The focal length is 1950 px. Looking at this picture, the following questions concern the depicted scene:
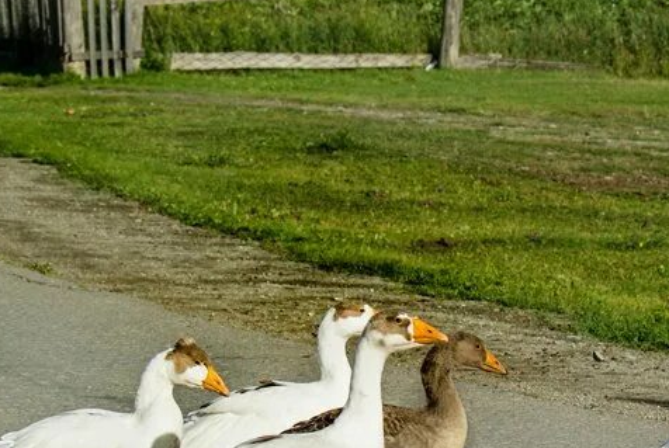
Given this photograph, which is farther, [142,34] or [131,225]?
[142,34]

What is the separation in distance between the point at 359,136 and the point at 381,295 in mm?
7712

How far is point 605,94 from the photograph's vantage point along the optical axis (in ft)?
85.5

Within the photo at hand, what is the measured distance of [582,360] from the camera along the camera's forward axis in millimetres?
11975

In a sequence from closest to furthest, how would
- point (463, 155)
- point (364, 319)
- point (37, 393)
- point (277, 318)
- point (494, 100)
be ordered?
point (364, 319), point (37, 393), point (277, 318), point (463, 155), point (494, 100)

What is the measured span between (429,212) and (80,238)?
10.1 ft

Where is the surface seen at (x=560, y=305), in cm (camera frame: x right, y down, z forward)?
(156, 56, 1342)

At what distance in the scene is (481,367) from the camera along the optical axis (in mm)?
8538

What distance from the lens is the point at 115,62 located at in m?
29.0

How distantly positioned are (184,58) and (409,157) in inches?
382

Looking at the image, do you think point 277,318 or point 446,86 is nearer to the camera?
point 277,318

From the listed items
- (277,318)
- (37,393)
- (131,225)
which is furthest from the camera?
(131,225)

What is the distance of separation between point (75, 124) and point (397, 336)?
52.3 feet

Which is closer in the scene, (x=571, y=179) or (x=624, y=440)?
(x=624, y=440)

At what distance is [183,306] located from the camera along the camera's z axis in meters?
13.7

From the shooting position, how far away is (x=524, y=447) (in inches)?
392

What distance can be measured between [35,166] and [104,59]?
28.4 feet

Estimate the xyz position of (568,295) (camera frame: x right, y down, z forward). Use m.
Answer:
(1.65, 0.50, 13.67)

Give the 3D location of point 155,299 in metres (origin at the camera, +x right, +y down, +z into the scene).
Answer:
(-1.28, 0.54, 13.96)

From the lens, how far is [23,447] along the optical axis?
762cm

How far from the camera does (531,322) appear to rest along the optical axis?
1307cm

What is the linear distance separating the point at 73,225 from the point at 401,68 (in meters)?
13.0

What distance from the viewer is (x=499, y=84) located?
2729 centimetres
